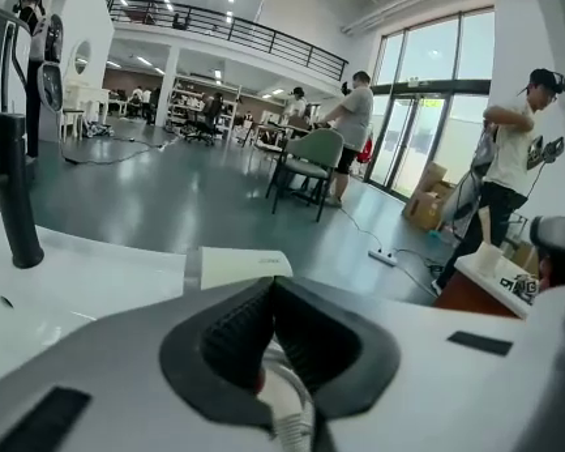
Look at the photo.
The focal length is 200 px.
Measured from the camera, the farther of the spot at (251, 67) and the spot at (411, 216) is the spot at (251, 67).
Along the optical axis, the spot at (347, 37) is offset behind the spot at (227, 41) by 83 cm.
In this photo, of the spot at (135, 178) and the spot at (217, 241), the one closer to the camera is the spot at (217, 241).
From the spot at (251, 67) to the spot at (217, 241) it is 562 cm.
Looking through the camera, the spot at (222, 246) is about 111 cm away.
